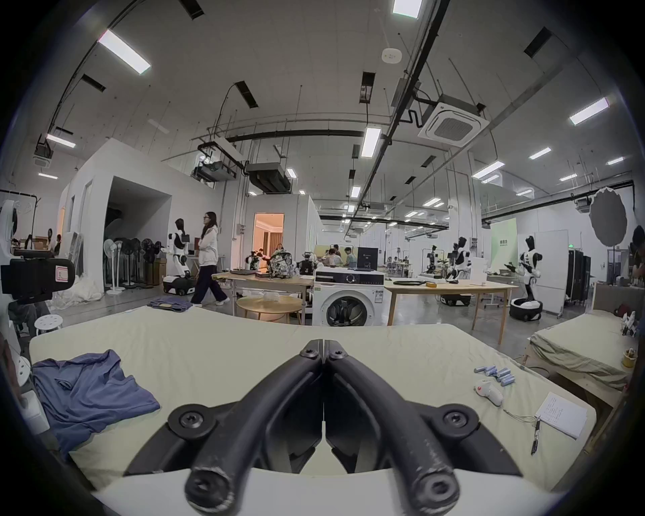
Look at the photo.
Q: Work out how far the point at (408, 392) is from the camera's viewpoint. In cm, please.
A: ~46.6cm
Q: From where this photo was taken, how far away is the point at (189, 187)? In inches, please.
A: ~180.1in
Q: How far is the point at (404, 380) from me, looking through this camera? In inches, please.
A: ~20.9in
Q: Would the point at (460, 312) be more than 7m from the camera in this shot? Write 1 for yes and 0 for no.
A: 0
